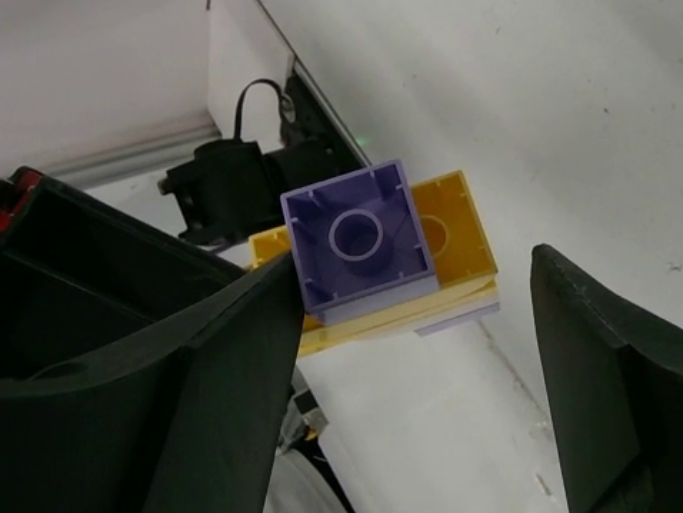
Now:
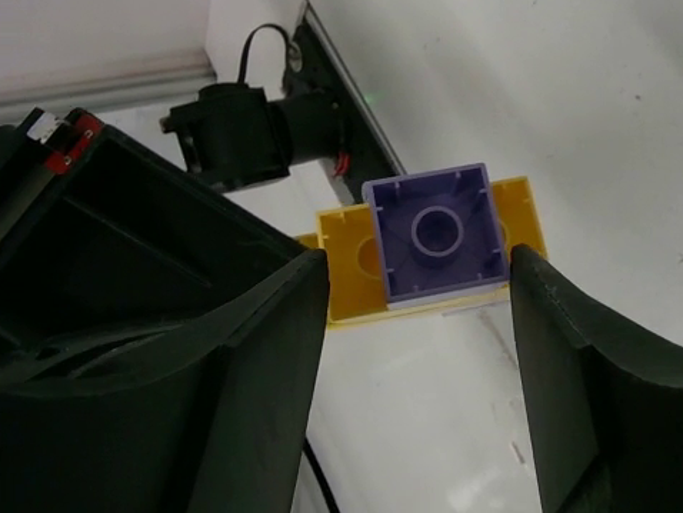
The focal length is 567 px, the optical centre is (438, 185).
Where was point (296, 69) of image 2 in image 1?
[290, 120]
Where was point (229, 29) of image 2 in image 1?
[227, 88]
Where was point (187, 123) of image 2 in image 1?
[185, 183]
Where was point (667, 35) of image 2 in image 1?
[625, 46]
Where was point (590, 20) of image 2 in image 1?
[552, 40]
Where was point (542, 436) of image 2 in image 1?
on the gripper
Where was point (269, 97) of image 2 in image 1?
[264, 150]
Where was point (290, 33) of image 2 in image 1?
[282, 86]
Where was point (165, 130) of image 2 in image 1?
[163, 192]
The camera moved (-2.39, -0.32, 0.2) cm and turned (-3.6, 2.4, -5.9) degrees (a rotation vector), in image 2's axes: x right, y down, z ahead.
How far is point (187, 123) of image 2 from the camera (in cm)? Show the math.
In image 1: (185, 183)
Lens distortion: small
Corrected for the turn = (185, 183) rotated by (3.6, -2.4, 5.9) degrees = (158, 119)
Shift in x = 158 − 187 = -29 px
Pixels from centre = 158 − 438 = -280 px
Depth = (focal length × move right − pixels from centre × move ahead) ÷ shift = (567 × (-2.39) − (-280) × 0.2) ÷ (-29) = (-1355.13 − (-56)) ÷ (-29) = -1299.13 ÷ (-29) = 44.8 cm
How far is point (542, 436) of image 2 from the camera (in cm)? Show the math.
In image 1: it moves with the camera, so can't triangulate
Estimated depth ≈ 11.1 cm
